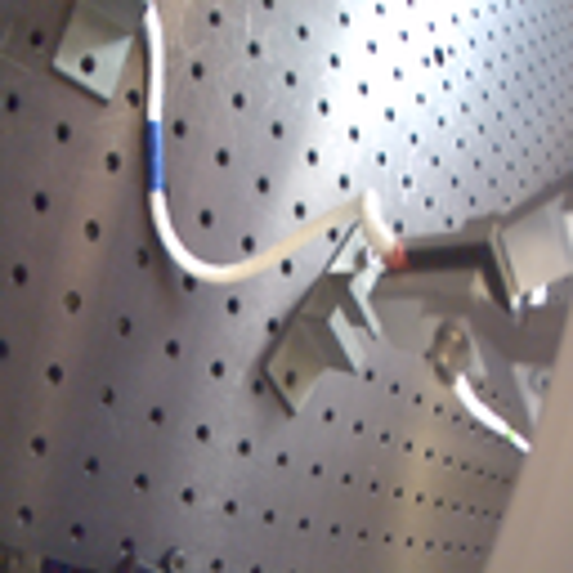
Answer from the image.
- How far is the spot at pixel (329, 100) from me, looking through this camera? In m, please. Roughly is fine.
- 0.26 meters.
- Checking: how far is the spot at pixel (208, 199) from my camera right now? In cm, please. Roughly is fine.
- 22 centimeters.
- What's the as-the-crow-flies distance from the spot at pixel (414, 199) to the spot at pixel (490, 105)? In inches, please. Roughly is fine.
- 5 inches.
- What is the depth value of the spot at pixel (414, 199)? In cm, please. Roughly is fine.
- 30 centimeters.
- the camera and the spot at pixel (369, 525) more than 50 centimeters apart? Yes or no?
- No.
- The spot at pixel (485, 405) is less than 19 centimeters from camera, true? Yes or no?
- No.
